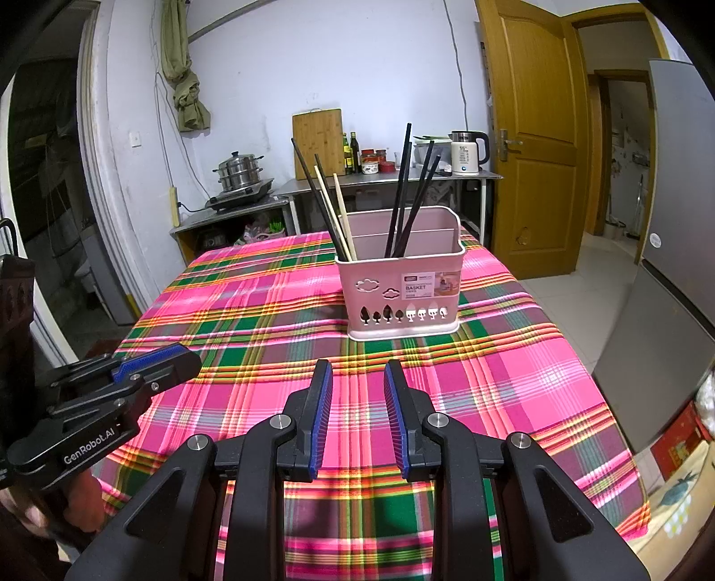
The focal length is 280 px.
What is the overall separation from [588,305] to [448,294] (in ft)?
5.772

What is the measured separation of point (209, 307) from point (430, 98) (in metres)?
1.741

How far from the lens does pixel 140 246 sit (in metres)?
1.077

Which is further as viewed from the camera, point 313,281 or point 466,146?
point 466,146

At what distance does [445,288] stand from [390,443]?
0.184m

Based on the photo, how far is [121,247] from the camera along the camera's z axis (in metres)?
0.998

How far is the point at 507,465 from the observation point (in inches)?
2.36

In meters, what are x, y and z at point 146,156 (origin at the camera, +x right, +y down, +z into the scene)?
(-1.135, -0.781, 1.013)

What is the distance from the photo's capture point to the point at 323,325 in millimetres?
387

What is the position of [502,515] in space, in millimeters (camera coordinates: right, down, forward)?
(41, 61, 51)

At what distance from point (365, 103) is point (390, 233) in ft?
5.197

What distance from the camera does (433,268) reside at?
297mm

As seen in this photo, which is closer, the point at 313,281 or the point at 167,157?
the point at 313,281

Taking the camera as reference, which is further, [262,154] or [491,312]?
[262,154]

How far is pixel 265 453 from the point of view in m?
0.066

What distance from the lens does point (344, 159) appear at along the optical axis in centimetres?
152.5

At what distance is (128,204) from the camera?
94.8 centimetres

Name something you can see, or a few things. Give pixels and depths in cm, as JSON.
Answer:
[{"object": "kettle", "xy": [467, 151], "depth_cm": 115.1}, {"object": "plaid tablecloth", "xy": [251, 313], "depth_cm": 44.1}, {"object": "cutting board", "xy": [317, 137], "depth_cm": 147.4}, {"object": "pink utensil basket", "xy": [401, 285], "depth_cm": 31.2}, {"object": "steamer pot", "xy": [239, 174], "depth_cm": 132.6}, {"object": "steel counter", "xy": [384, 178], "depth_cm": 130.2}]
